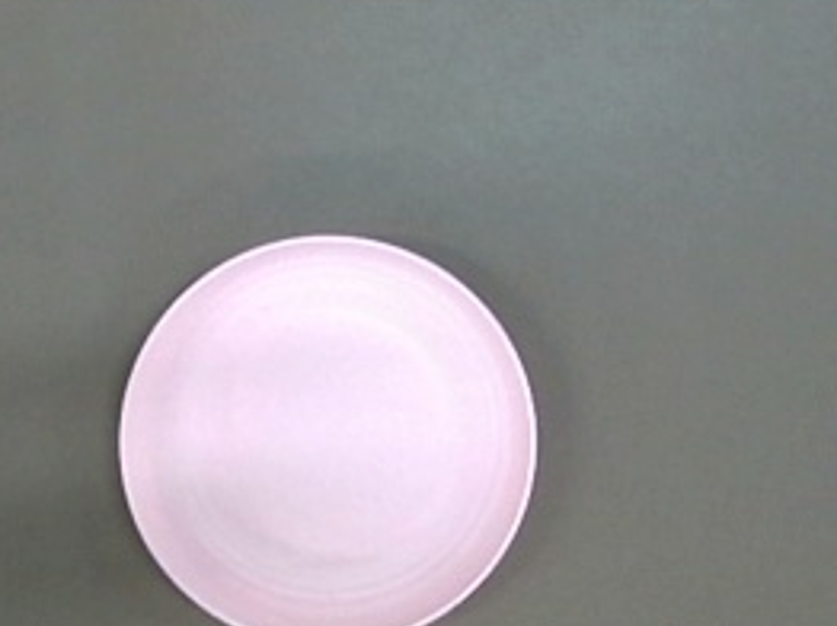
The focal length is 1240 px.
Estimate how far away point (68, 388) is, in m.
0.604
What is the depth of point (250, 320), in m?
0.593
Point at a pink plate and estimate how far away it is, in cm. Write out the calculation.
Location: (330, 407)
Opposite edges: (119, 442), (535, 442)
Apparent span = 535 - 119 = 416 px
Actual span: about 19.6 cm
Depth = focal length * actual span / apparent span = 1240 * 19.6 / 416 = 58.4 cm
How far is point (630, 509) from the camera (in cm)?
60.9
